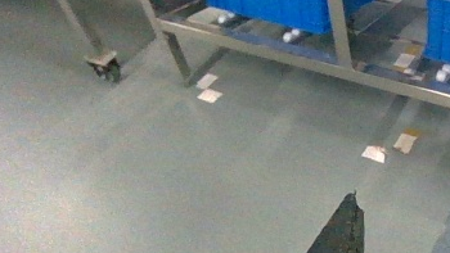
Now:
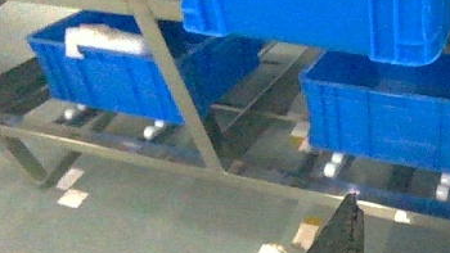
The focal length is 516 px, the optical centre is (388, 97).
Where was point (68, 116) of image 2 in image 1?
[221, 21]
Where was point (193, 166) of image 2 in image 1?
[326, 63]
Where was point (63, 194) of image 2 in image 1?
[202, 92]
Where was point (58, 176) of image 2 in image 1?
[198, 77]
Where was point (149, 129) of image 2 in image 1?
[288, 34]
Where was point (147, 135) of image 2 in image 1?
[286, 39]
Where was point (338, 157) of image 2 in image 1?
[448, 67]
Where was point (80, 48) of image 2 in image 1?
out of view
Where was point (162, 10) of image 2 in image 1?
out of view
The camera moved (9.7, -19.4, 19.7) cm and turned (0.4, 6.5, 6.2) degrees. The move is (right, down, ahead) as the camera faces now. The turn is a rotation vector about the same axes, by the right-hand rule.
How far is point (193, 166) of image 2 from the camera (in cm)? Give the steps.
Match in image 1: (326, 63)
Lens distortion: small
With the camera's turn undone = (326, 63) rotated by (-0.4, -6.5, -6.2) degrees = (262, 76)
Disparity in y = 76 - 166 = -90 px
Pixels from centre = 76 - 97 = -21 px
Depth = (focal length · move down - pixels from centre · move ahead) / disparity = (516 · (-19.4) - (-21) · 19.7) / (-90) = (-10010.4 - (-413.7)) / (-90) = -9596.7 / (-90) = 106.6 cm
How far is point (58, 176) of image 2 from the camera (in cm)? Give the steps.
Match in image 1: (198, 77)
Lens distortion: small
With the camera's turn undone = (198, 77) rotated by (-0.4, -6.5, -6.2) degrees = (128, 105)
Disparity in y = 105 - 176 = -71 px
Pixels from centre = 105 - 97 = 8 px
Depth = (focal length · move down - pixels from centre · move ahead) / disparity = (516 · (-19.4) - 8 · 19.7) / (-71) = (-10010.4 - 157.6) / (-71) = -10168 / (-71) = 143.2 cm
